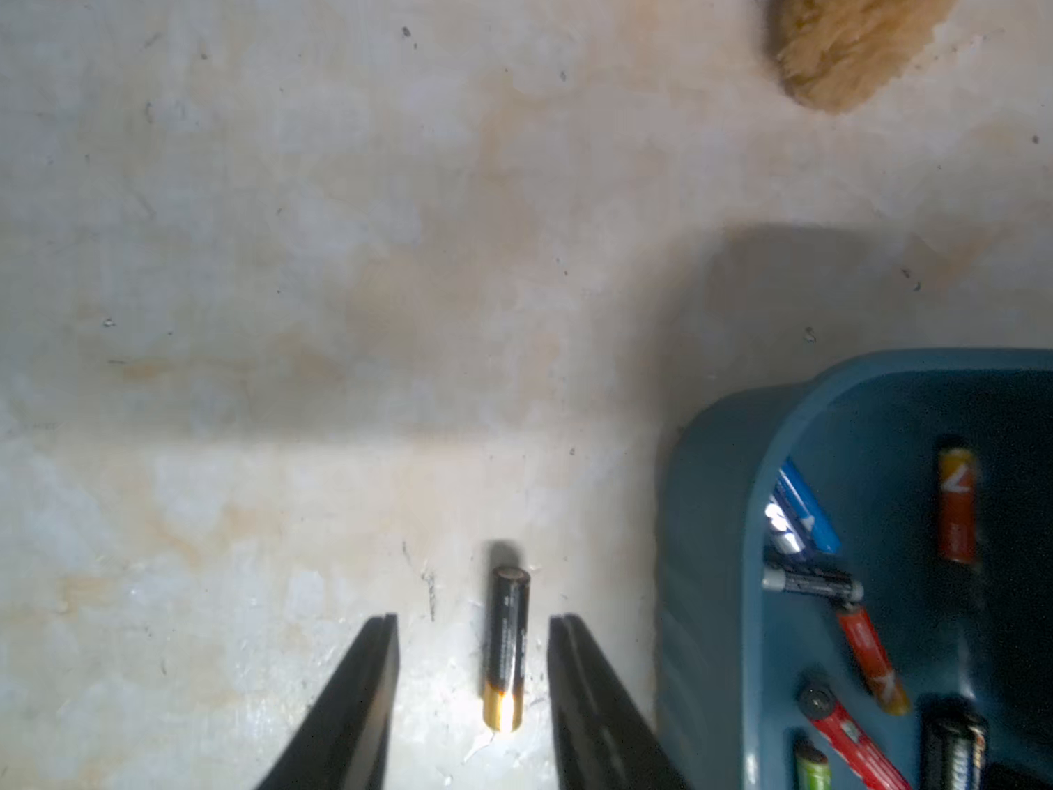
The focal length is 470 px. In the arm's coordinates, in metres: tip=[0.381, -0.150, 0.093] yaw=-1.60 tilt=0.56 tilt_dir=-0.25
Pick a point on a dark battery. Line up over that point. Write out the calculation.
Dark battery: at (509, 599)
Going straight down, the gripper lands at: (455, 538)
Error right in the image: about 0.017 m
Error up in the image: about -0.016 m
Image right, in the arm's axes = (cos(yaw), sin(yaw)) = (cos(-1.60), sin(-1.60)) = (-0.029, -1.000)
Image up, in the arm's axes = (-sin(yaw), cos(yaw)) = (1.000, -0.029)
Move = error right * image right + error up * image up = 0.017 * (-0.029, -1.000) + (-0.016) * (1.000, -0.029) = (-0.016, -0.017) m
Goal = tip + move = (0.381, -0.150) + (-0.016, -0.017) = (0.365, -0.167) m
Length of the move = sqrt((-0.016)^2 + (-0.017)^2) = 0.023 m
Lined up before moving (within 0.02 m)? 0.023 >= 0.02, so no
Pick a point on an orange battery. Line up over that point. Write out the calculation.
Orange battery: at (875, 666)
Going straight down, the gripper lands at: (455, 538)
Error right in the image: about 0.162 m
Error up in the image: about -0.048 m
Image right, in the arm's axes = (cos(yaw), sin(yaw)) = (cos(-1.60), sin(-1.60)) = (-0.029, -1.000)
Image up, in the arm's axes = (-sin(yaw), cos(yaw)) = (1.000, -0.029)
Move = error right * image right + error up * image up = 0.162 * (-0.029, -1.000) + (-0.048) * (1.000, -0.029) = (-0.053, -0.161) m
Goal = tip + move = (0.381, -0.150) + (-0.053, -0.161) = (0.328, -0.311) m
Length of the move = sqrt((-0.053)^2 + (-0.161)^2) = 0.169 m
Lined up before moving (within 0.02 m)? 0.169 >= 0.02, so no
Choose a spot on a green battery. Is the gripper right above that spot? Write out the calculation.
Green battery: at (810, 762)
Going straight down, the gripper lands at: (455, 538)
Error right in the image: about 0.135 m
Error up in the image: about -0.081 m
Image right, in the arm's axes = (cos(yaw), sin(yaw)) = (cos(-1.60), sin(-1.60)) = (-0.029, -1.000)
Image up, in the arm's axes = (-sin(yaw), cos(yaw)) = (1.000, -0.029)
Move = error right * image right + error up * image up = 0.135 * (-0.029, -1.000) + (-0.081) * (1.000, -0.029) = (-0.085, -0.133) m
Goal = tip + move = (0.381, -0.150) + (-0.085, -0.133) = (0.296, -0.283) m
Length of the move = sqrt((-0.085)^2 + (-0.133)^2) = 0.158 m
Lined up (within 0.02 m)? 0.158 >= 0.02, so no
